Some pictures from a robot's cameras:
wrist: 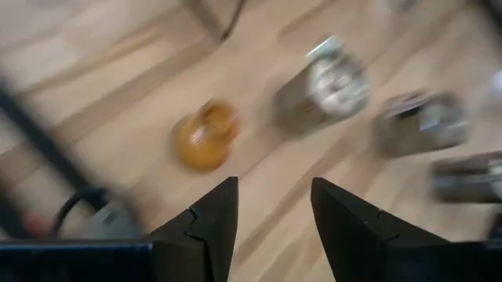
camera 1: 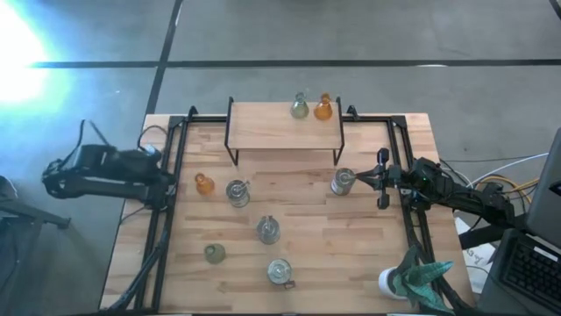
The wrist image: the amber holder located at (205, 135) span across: 2.6 in
